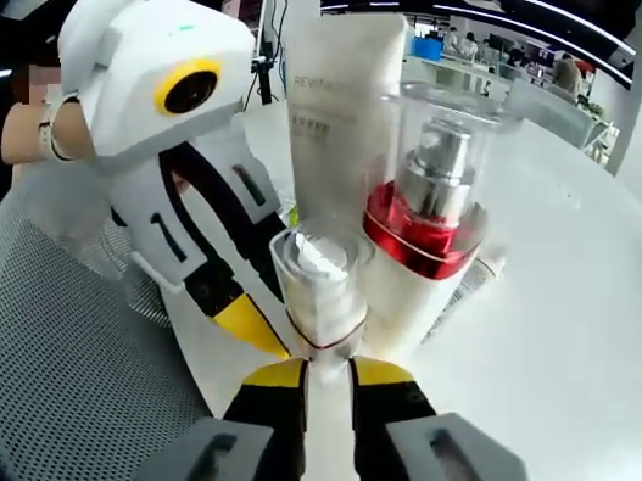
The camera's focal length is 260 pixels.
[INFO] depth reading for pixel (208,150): 12.0 centimeters
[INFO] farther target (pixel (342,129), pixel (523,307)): pixel (523,307)
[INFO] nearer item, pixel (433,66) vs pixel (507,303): pixel (507,303)
